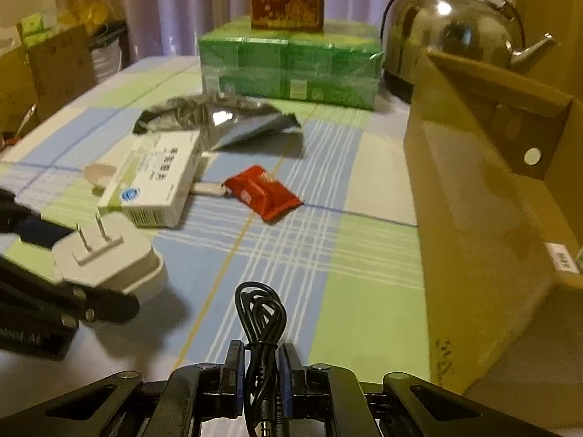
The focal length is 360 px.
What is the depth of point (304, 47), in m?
0.426
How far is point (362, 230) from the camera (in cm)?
29.9
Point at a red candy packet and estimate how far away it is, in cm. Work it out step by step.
Location: (255, 187)
Edge pixels: (250, 207), (275, 178)
Size in pixels = sqrt((275 - 250)**2 + (207 - 178)**2) = 38 px
Physical size ~ 3.6 cm
Depth = focal length * physical size / size in pixels = 360 * 3.6 / 38 = 34.1 cm
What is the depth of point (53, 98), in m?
1.005
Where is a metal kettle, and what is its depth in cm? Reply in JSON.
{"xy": [451, 18], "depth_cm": 39.0}
